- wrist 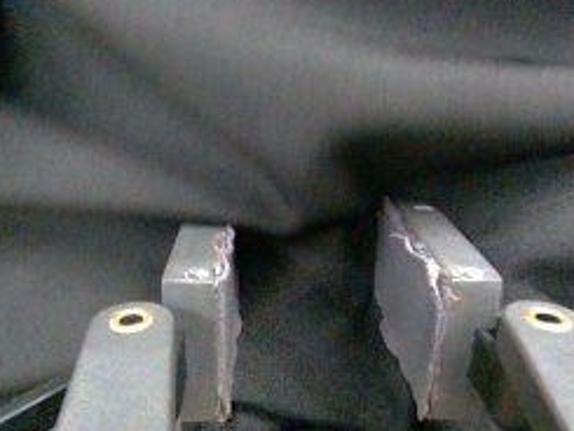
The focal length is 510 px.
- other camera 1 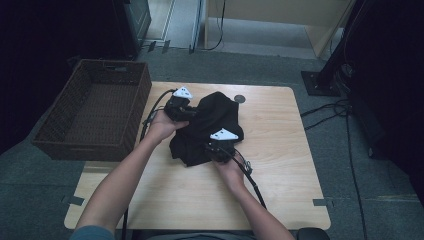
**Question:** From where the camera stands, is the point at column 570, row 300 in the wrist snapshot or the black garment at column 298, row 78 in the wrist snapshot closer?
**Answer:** the black garment at column 298, row 78 in the wrist snapshot

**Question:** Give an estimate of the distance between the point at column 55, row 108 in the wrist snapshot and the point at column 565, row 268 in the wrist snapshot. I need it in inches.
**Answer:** 4.2 in

